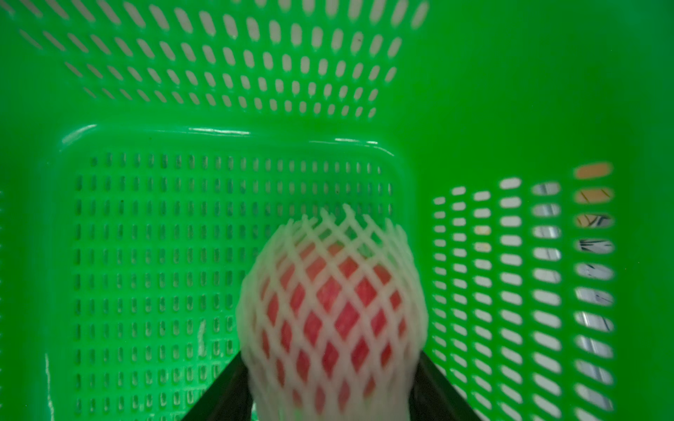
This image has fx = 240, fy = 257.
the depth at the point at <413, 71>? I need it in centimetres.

around 9.5 centimetres

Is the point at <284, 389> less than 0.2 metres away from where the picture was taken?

yes

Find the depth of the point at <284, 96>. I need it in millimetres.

around 109 millimetres

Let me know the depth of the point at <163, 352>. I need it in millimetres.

around 125 millimetres

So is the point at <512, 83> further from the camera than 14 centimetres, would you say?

no

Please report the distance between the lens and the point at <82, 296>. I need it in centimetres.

around 12.0 centimetres

